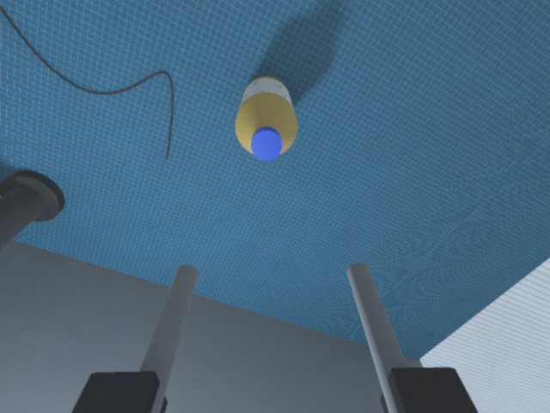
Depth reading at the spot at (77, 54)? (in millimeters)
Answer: 396
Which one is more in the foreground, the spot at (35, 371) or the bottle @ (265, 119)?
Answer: bottle @ (265, 119)
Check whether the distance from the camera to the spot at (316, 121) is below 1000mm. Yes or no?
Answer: yes
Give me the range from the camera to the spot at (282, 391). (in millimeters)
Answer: 565
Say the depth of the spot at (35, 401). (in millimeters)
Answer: 397
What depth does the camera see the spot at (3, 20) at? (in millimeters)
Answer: 373
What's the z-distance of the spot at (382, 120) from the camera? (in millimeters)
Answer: 453
